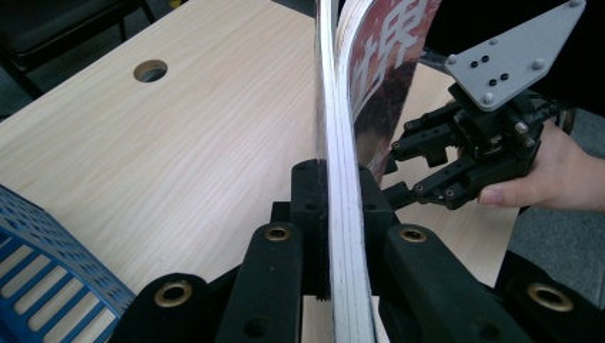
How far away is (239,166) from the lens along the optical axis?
376 mm

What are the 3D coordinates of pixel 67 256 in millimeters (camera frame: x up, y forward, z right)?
(-66, 240, -184)

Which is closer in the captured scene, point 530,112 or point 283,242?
point 283,242

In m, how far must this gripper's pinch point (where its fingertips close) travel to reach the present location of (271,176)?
0.26

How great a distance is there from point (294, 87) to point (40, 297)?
0.37 metres

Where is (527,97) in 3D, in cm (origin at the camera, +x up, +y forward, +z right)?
(4.7, 19.4, 14.2)

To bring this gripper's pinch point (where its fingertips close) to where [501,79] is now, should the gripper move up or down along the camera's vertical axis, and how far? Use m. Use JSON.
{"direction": "up", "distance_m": 0.065}

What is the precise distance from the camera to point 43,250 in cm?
20.9

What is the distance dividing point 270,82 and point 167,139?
0.536ft

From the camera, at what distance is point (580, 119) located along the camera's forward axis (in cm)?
125.6

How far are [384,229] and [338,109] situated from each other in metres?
0.04

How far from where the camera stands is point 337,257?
0.07 m

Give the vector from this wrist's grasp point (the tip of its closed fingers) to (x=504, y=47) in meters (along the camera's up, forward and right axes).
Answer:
(0.087, 0.083, 0.120)

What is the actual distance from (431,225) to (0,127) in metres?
0.55

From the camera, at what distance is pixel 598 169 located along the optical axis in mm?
244

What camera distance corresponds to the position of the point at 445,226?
0.34 m

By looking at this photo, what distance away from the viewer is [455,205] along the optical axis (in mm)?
242

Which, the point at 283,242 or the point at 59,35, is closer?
the point at 283,242

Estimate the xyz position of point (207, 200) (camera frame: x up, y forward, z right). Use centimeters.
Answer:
(-3.3, 35.2, -10.8)

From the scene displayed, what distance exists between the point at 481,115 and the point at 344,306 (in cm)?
19.2

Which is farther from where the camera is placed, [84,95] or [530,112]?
[84,95]

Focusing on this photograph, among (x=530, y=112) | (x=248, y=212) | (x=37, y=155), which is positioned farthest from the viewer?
(x=37, y=155)

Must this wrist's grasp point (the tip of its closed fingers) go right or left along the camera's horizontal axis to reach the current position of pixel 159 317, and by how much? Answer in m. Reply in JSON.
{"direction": "left", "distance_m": 0.034}

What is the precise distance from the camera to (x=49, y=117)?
1.343 ft

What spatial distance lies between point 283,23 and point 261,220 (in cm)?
35.4

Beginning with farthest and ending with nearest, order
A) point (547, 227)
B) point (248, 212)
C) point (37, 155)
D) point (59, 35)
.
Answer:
point (547, 227), point (59, 35), point (37, 155), point (248, 212)

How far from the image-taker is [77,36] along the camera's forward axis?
89.8cm
